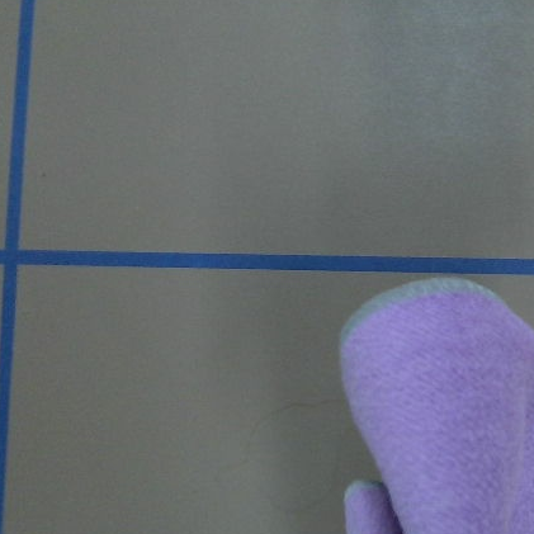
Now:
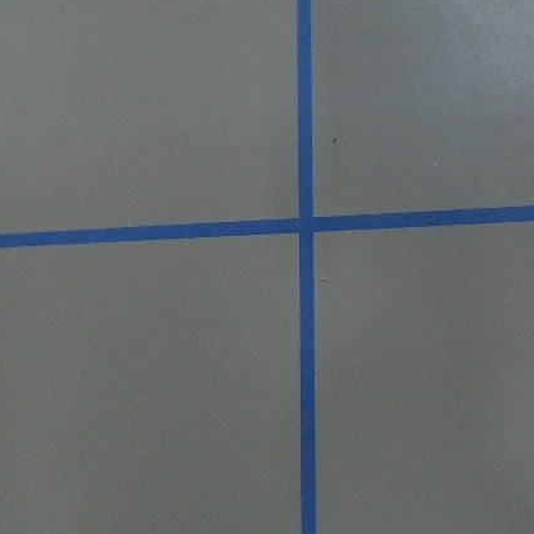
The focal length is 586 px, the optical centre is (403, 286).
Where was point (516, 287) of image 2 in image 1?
[204, 330]
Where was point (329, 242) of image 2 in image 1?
[30, 274]
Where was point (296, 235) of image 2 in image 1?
[2, 266]
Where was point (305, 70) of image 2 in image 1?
[19, 103]
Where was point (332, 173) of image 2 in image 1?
[39, 207]
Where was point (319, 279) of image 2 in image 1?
[20, 311]
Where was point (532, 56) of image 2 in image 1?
[234, 107]
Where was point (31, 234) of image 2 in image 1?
out of view
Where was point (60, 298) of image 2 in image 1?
out of view
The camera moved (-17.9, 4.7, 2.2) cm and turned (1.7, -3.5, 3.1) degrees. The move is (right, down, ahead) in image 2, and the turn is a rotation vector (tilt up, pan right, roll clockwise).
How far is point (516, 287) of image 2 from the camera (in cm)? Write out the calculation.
Same point in image 1: (204, 330)
Lens distortion: small
With the camera's turn undone = (204, 330) rotated by (-1.7, 3.5, -3.1) degrees = (246, 356)
Shift in x = 246 - 516 = -270 px
Pixels from centre = 246 - 403 = -157 px
Depth = (focal length · move right - pixels from centre · move ahead) / shift = (586 · (-17.9) - (-157) · 2.2) / (-270) = (-10489.4 - (-345.4)) / (-270) = -10144 / (-270) = 37.6 cm
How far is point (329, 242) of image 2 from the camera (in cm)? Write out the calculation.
Same point in image 1: (30, 274)
Lens distortion: small
With the camera's turn undone = (30, 274) rotated by (-1.7, 3.5, -3.1) degrees = (79, 310)
Shift in x = 79 - 329 = -250 px
Pixels from centre = 79 - 403 = -324 px
Depth = (focal length · move right - pixels from centre · move ahead) / shift = (586 · (-17.9) - (-324) · 2.2) / (-250) = (-10489.4 - (-712.8)) / (-250) = -9776.6 / (-250) = 39.1 cm
